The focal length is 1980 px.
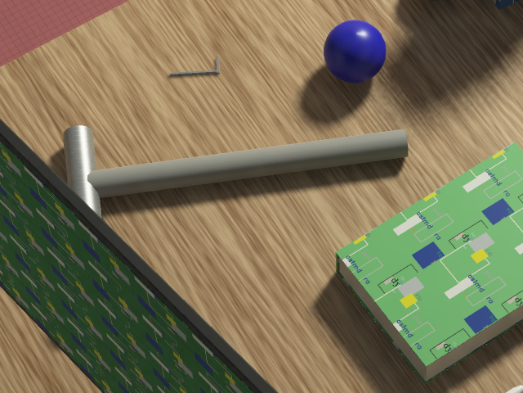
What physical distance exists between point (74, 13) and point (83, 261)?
1.44m

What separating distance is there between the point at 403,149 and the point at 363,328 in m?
0.17

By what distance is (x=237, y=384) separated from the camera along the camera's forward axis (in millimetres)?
1191

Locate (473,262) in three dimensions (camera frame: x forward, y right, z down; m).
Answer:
(1.667, 0.179, 0.056)

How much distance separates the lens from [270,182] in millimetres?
1755

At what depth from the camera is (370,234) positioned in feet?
5.53

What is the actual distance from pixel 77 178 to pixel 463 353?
371 millimetres

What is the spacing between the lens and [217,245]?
1.73m

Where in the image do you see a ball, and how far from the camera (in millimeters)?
(355,51), 1758 millimeters

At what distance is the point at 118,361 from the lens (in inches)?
55.50

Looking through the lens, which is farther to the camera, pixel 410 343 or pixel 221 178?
pixel 221 178

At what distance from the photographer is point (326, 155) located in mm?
1740

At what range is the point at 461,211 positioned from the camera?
169.2cm

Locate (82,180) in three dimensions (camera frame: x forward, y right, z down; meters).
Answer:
(1.734, -0.157, -0.014)

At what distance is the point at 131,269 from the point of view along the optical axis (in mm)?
1216

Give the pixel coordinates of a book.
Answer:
(446, 267)

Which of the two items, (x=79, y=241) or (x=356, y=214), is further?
(x=356, y=214)

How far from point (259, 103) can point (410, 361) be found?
0.29 meters

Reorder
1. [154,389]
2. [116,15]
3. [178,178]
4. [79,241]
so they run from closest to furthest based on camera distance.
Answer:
1. [79,241]
2. [154,389]
3. [178,178]
4. [116,15]
